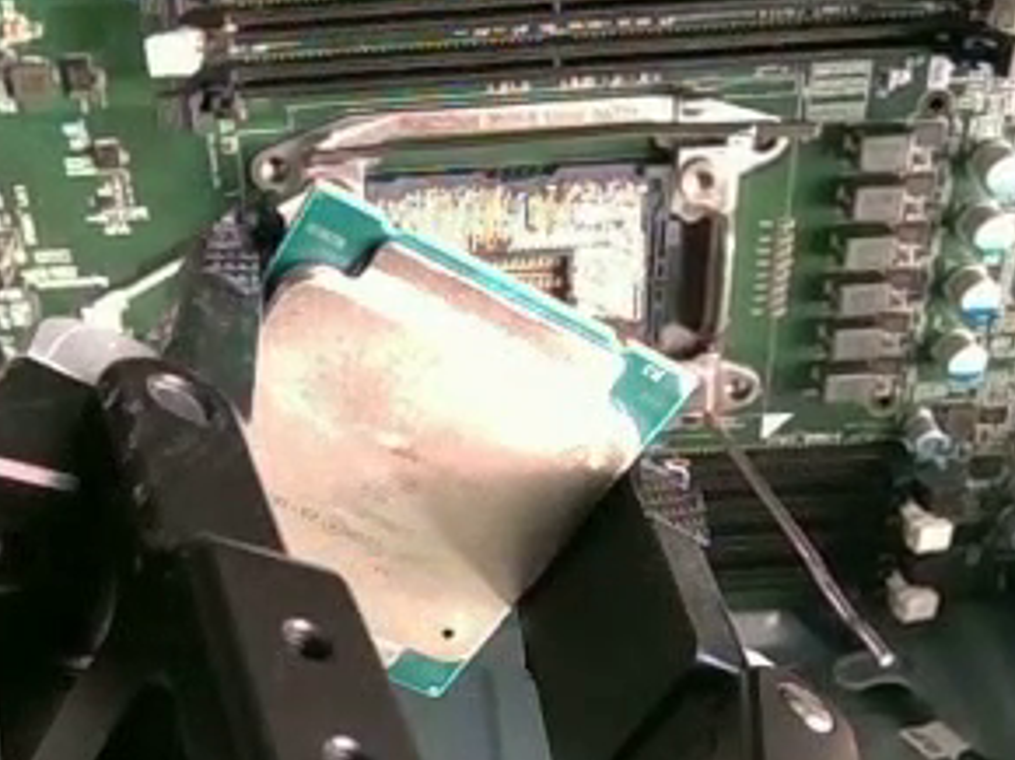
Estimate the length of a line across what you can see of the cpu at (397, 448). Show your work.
True size ≈ 3.6 cm
Edges: (257, 375), (565, 536)
Apparent size = √((565 - 257)² + (536 - 375)²) = 348 px
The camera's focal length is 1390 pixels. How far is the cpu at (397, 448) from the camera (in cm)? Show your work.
Distance = focal length · true size / apparent size = 1390 · 3.6 / 348 = 14.4 cm
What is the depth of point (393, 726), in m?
0.085
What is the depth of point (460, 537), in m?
0.145
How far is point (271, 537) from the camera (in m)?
0.106
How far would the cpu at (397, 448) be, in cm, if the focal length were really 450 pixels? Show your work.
Distance = focal length · true size / apparent size = 450 · 3.6 / 348 = 4.7 cm
